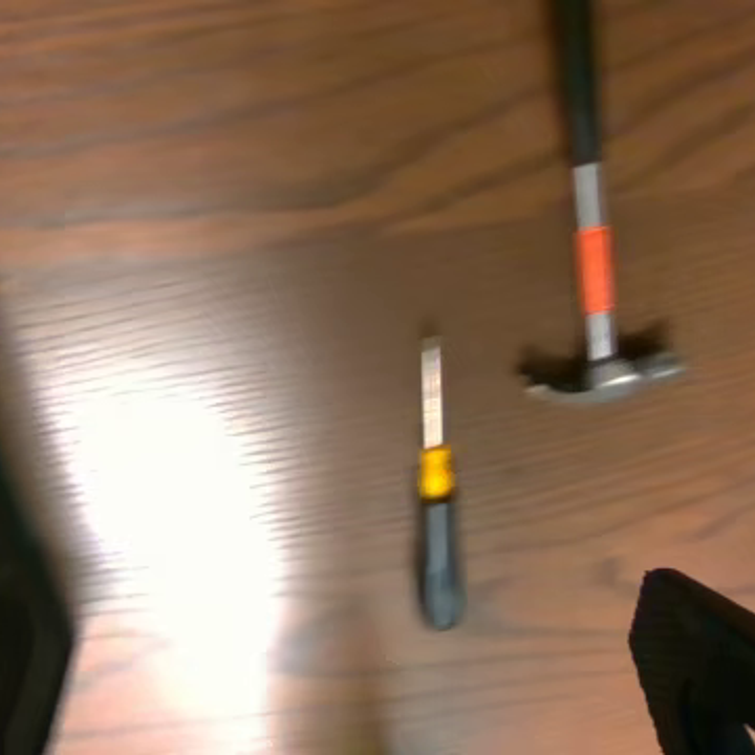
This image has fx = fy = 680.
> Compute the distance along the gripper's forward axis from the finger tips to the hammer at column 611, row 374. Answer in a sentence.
The gripper's remaining advance to be level with the hammer at column 611, row 374 is 18.5 cm.
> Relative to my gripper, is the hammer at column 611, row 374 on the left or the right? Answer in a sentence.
Measured against the claw, the hammer at column 611, row 374 lies right.
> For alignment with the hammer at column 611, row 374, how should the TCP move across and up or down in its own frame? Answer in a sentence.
To line the gripper up with the hammer at column 611, row 374 in its own frame, it should move 11.7 cm right and 4.6 cm down.
